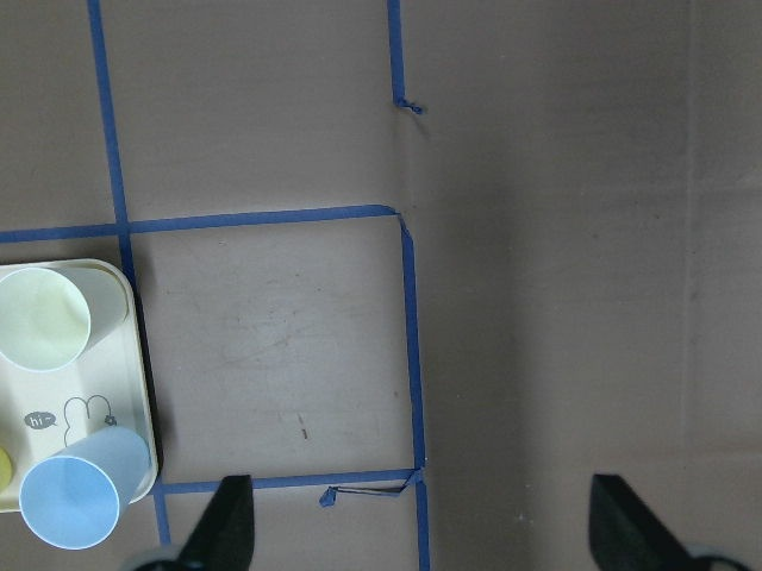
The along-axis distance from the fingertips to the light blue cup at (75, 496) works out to 287 millimeters.
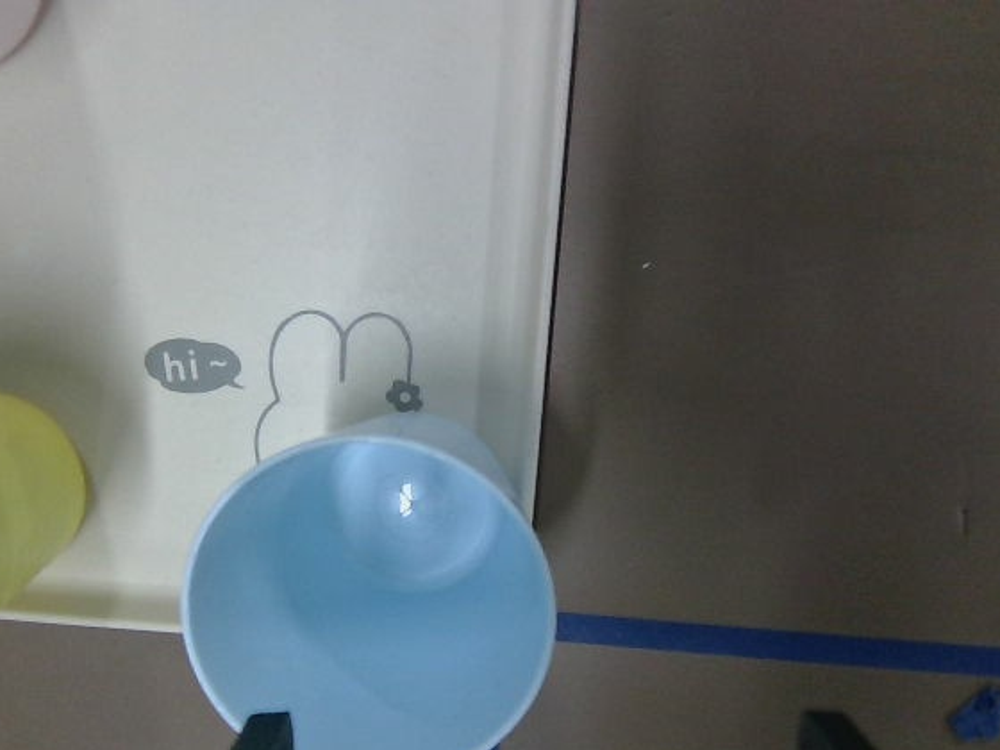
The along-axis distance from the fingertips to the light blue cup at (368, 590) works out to 80 millimeters.
